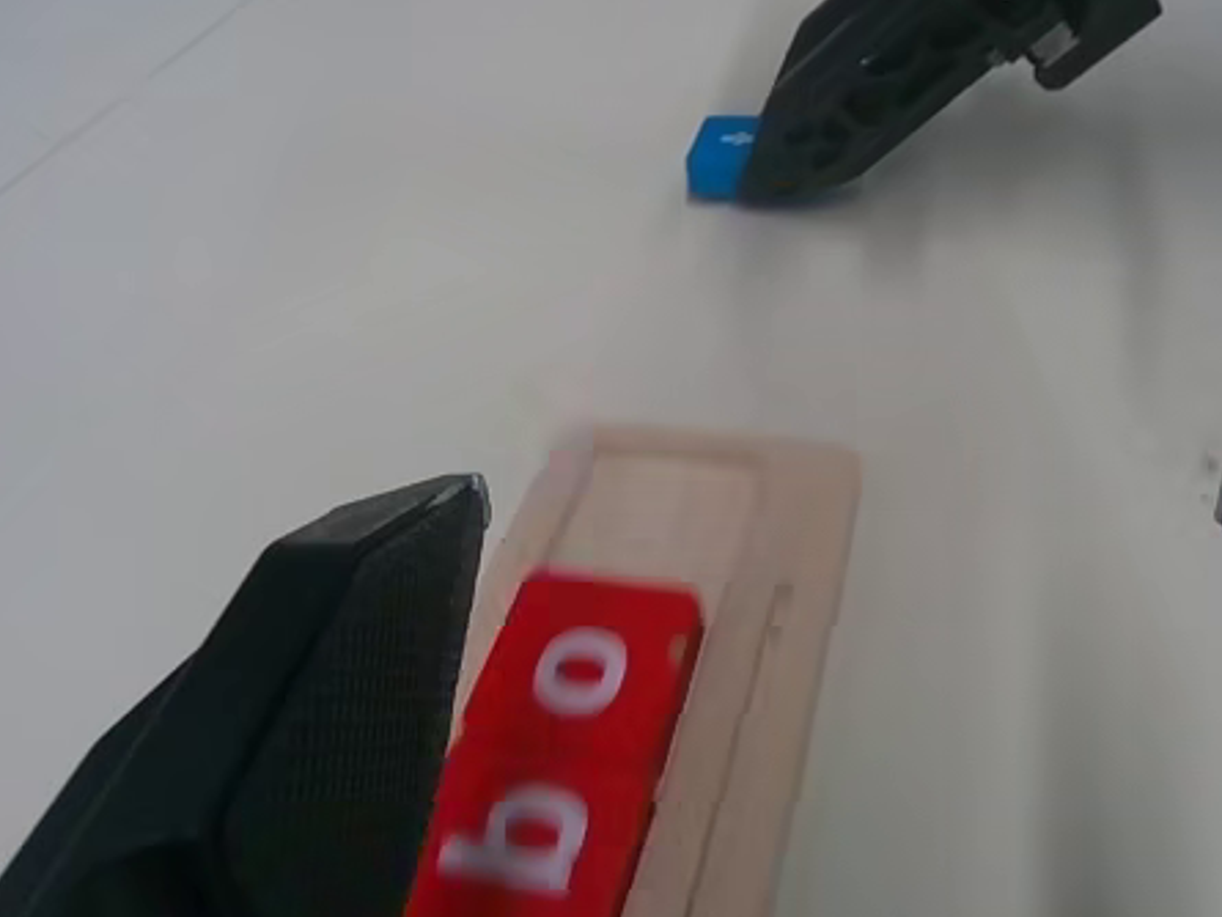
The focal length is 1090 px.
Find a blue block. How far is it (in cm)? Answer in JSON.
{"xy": [723, 146], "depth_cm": 26.7}
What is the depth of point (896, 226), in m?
0.26
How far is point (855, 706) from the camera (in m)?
0.17
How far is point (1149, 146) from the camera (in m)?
0.28
